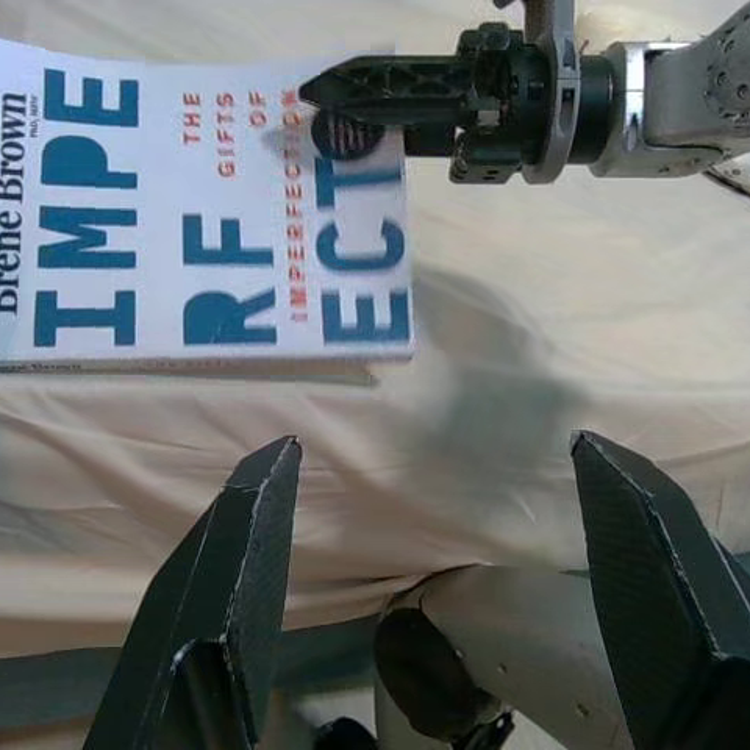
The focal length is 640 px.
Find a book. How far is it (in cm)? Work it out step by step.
Position in the image: (149, 214)
Edge pixels: (175, 366), (188, 67)
Span in the image = √((188 − 175)² + (366 − 67)²) = 299 px
Actual span ≈ 13.8 cm
Distance from the camera = focal length × actual span / span in the image = 640 × 13.8 / 299 = 29.5 cm
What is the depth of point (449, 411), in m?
0.325
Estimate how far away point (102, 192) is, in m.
0.272
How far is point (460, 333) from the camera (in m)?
0.357
